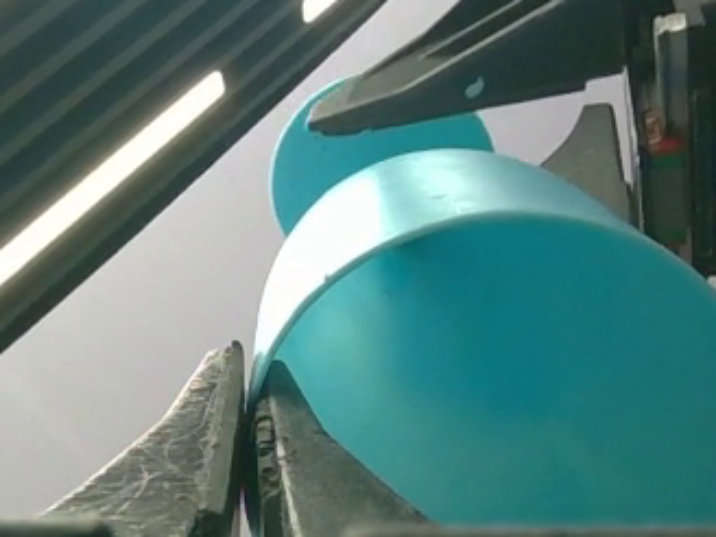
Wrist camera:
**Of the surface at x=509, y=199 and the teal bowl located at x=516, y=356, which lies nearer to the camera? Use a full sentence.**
In this photo, of the surface at x=509, y=199 and the teal bowl located at x=516, y=356, the one closer to the camera is the surface at x=509, y=199.

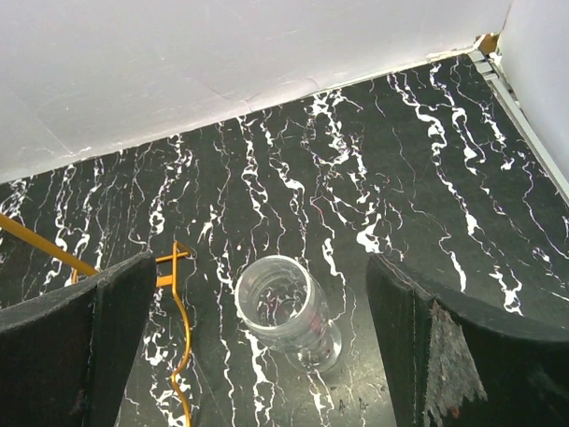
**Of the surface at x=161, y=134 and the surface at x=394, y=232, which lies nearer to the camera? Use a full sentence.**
In this photo, of the surface at x=161, y=134 and the surface at x=394, y=232, the one closer to the camera is the surface at x=394, y=232.

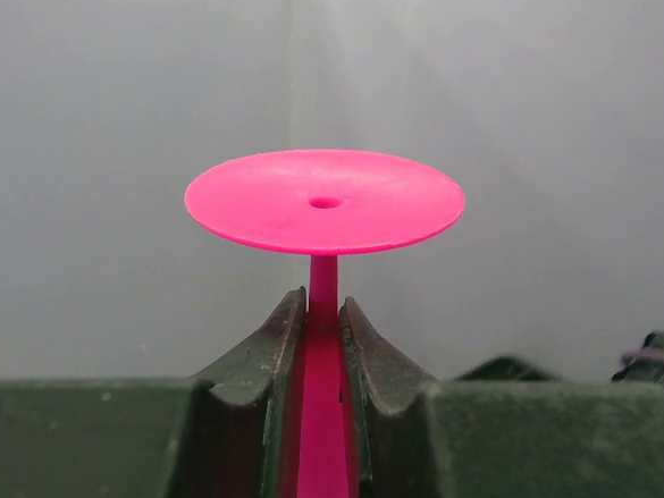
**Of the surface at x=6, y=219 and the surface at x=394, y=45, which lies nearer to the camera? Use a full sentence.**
In this photo, of the surface at x=6, y=219 and the surface at x=394, y=45, the one closer to the camera is the surface at x=6, y=219.

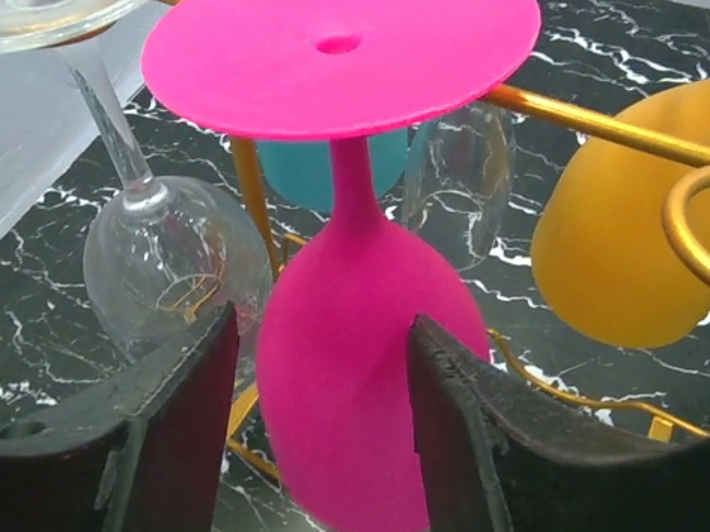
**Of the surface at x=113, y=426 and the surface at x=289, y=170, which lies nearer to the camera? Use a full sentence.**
In this photo, of the surface at x=113, y=426 and the surface at x=289, y=170, the one closer to the camera is the surface at x=113, y=426.

